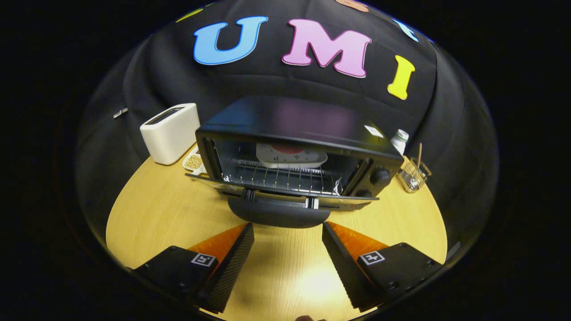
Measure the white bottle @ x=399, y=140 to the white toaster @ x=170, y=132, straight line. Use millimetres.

679mm

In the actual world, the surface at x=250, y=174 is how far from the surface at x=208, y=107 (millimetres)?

508mm

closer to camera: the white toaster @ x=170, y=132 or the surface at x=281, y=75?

The white toaster @ x=170, y=132

